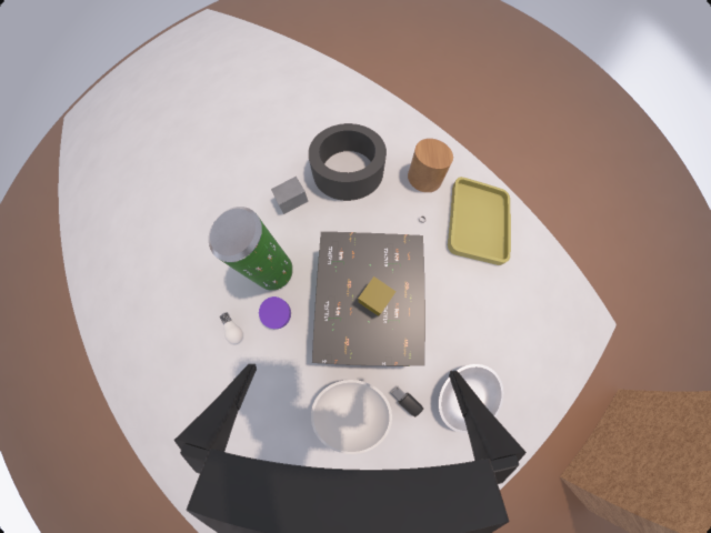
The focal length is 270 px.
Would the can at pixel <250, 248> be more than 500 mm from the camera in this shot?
No
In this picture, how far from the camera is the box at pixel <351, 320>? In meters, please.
That's 0.272 m.
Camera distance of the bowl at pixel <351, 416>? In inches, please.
Approximately 11.6 in.
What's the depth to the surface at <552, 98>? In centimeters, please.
The camera is 152.2 cm from the surface at <552, 98>.
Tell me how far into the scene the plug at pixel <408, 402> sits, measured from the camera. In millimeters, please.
290 mm.
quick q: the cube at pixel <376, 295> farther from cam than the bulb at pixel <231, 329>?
No
